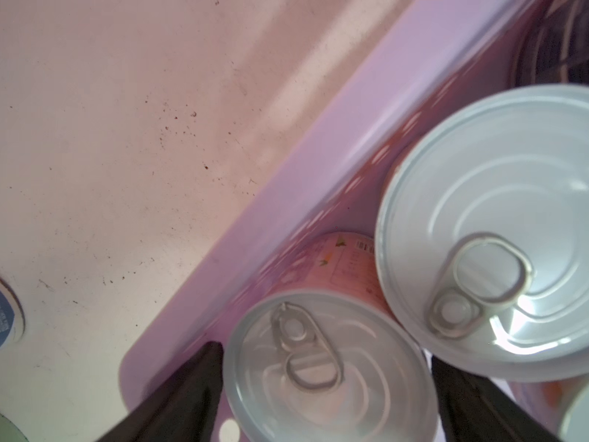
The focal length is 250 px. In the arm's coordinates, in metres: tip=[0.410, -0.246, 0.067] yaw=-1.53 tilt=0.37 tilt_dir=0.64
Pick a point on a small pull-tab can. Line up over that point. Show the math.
Small pull-tab can: pixel (354, 402)
Going straight down, the gripper lands at: (326, 357)
Error right in the image: about 0.012 m
Error up in the image: about -0.008 m
Image right, in the arm's axes = (cos(yaw), sin(yaw)) = (cos(-1.53), sin(-1.53)) = (0.041, -0.999)
Image up, in the arm's axes = (-sin(yaw), cos(yaw)) = (0.999, 0.041)
Move = error right * image right + error up * image up = 0.012 * (0.041, -0.999) + (-0.008) * (0.999, 0.041) = (-0.008, -0.012) m
New position = tip + move = (0.410, -0.246) + (-0.008, -0.012) = (0.402, -0.258) m
Length of the move = sqrt((-0.008)^2 + (-0.012)^2) = 0.014 m
Lined up to begin with (within 0.02 m)? 0.014 < 0.02, so yes
